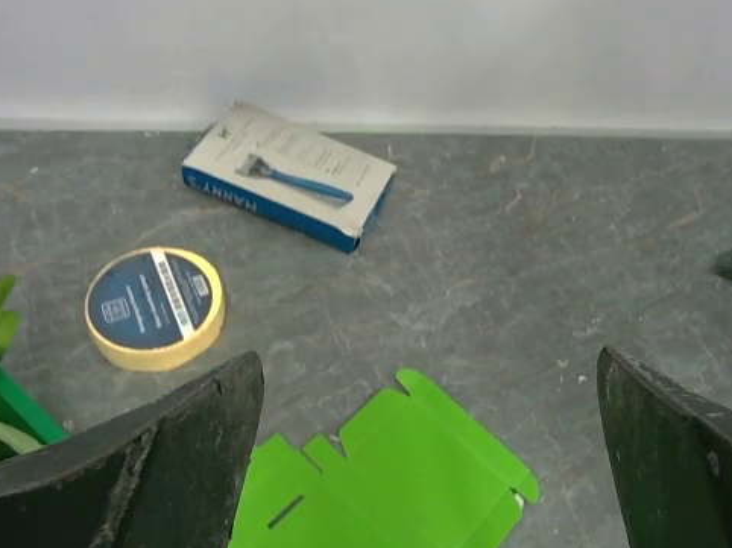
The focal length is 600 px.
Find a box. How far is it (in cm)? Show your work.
Location: (255, 161)
Edge pixels: (201, 137), (377, 210)
Apparent span = √((377 − 201)² + (210 − 137)²) = 191 px
Actual span ≈ 19.4 cm
Distance = focal length × actual span ÷ apparent span = 600 × 19.4 ÷ 191 = 60.9 cm
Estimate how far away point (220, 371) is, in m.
0.128
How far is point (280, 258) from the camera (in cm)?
58.6
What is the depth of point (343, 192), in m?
0.608
